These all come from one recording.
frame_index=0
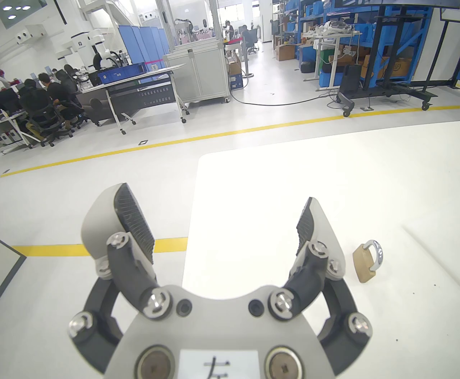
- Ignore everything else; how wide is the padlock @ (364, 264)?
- around 4.2 cm
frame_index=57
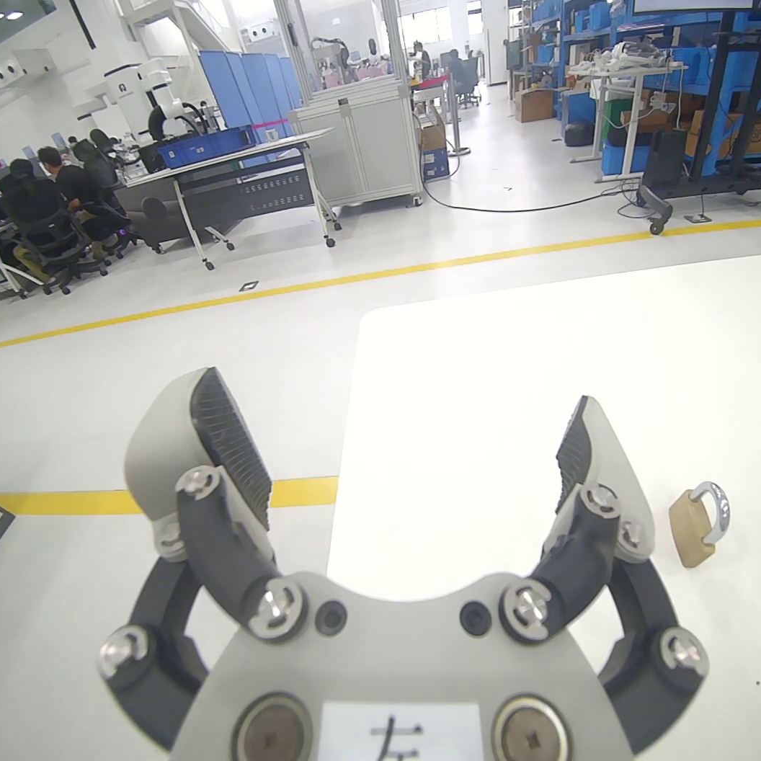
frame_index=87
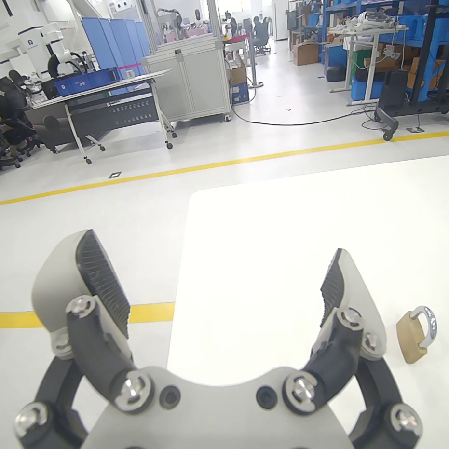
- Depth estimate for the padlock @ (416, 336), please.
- around 23.5 cm
